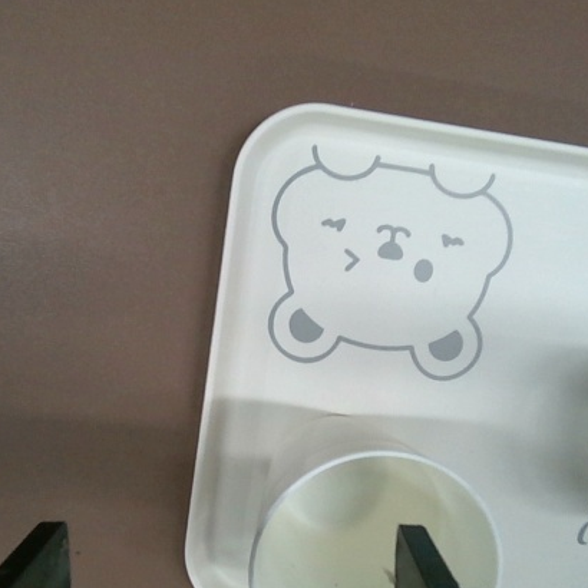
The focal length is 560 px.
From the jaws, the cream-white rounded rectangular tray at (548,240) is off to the right as seen in the photo.
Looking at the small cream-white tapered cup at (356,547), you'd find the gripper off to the left in this shot.
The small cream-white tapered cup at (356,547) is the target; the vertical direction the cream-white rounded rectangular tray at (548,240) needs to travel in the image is down.
